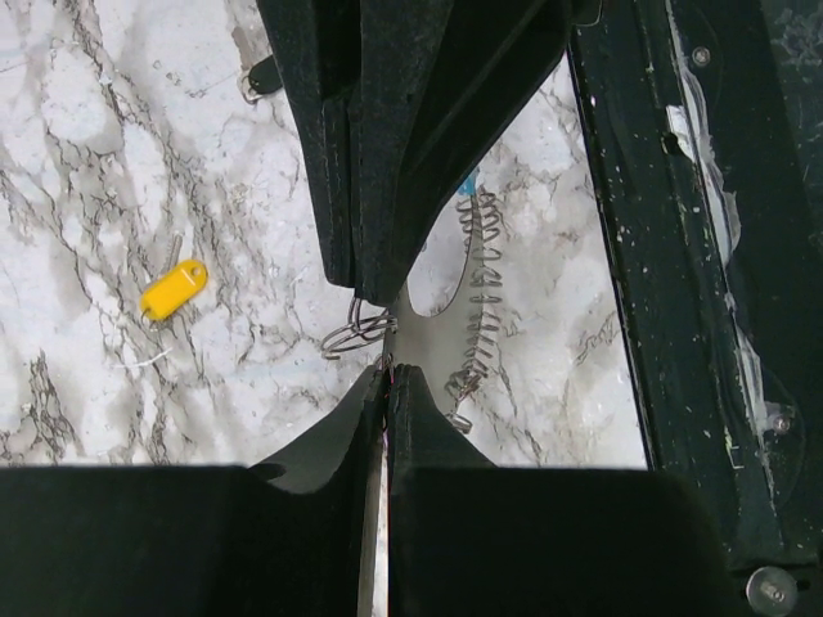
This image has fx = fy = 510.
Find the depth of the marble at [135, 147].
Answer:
33.5 centimetres
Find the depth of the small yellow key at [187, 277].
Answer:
32.5 centimetres
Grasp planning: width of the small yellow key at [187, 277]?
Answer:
2.2 centimetres
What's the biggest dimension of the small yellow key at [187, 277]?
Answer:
4.9 centimetres
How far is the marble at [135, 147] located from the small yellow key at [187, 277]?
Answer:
9.7 centimetres
